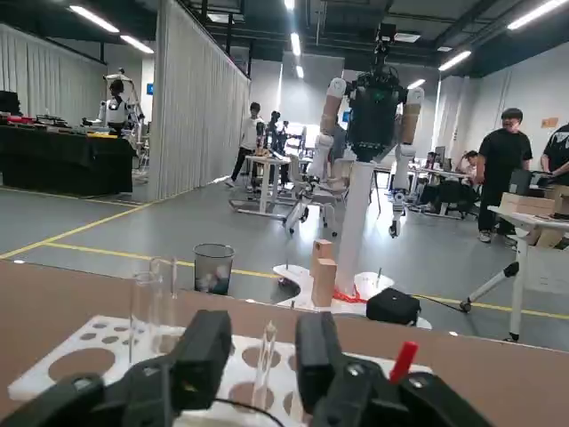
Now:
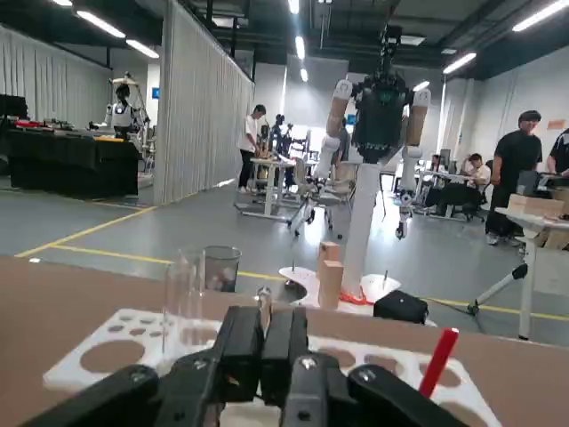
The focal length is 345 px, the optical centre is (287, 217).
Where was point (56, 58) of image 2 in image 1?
[49, 53]
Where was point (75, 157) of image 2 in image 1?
[68, 154]
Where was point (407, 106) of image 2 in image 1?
[401, 104]
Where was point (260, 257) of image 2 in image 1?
[254, 255]
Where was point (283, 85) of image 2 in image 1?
[278, 82]
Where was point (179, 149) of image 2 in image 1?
[173, 145]
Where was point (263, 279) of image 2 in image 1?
[257, 277]
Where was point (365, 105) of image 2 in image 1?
[359, 103]
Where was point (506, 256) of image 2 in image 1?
[499, 254]
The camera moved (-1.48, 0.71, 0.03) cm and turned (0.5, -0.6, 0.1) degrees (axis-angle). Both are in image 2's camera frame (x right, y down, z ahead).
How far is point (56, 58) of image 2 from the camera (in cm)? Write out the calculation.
Same point in image 1: (49, 53)
Lens distortion: small
With the camera's turn undone = (49, 53) rotated by (-0.5, 0.6, -0.1) degrees = (55, 58)
Shift in x = 55 - 56 = -1 px, too small to triangulate
Depth by eye ≈ 635.0 cm
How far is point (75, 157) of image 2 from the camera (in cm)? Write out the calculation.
Same point in image 1: (68, 154)
Lens distortion: small
With the camera's turn undone = (68, 154) rotated by (-0.5, 0.6, -0.1) degrees = (73, 158)
Shift in x = 73 - 75 = -2 px, too small to triangulate
Depth by eye ≈ 414.2 cm
